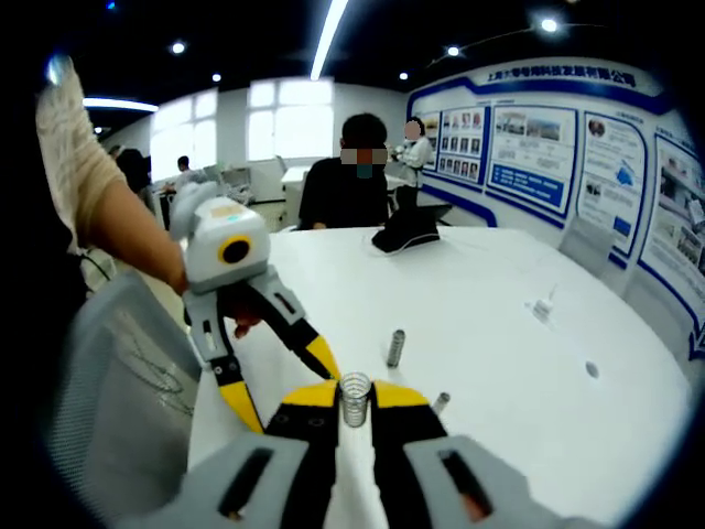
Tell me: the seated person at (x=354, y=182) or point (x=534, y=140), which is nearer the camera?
The seated person at (x=354, y=182)
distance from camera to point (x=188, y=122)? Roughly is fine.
3.0 m
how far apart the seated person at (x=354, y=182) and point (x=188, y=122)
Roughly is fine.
4.6 m
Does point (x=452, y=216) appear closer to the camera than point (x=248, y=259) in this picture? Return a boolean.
False
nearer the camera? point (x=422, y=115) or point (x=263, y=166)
Point (x=422, y=115)
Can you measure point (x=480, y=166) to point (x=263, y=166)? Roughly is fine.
3.8 m
